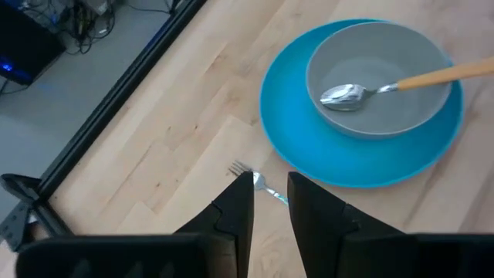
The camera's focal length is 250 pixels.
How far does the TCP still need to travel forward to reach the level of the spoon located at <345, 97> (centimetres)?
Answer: 24.7 centimetres
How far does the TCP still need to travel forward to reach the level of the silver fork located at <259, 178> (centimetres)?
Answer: 21.7 centimetres
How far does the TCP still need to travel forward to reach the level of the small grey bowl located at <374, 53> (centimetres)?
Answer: 26.4 centimetres
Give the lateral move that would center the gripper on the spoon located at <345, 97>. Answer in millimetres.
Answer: Right by 122 millimetres
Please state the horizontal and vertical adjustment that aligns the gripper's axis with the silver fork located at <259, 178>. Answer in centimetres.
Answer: Right by 0.4 centimetres, then down by 11.4 centimetres
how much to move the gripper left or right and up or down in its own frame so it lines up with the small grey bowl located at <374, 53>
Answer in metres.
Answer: Right by 0.161 metres, then up by 0.052 metres
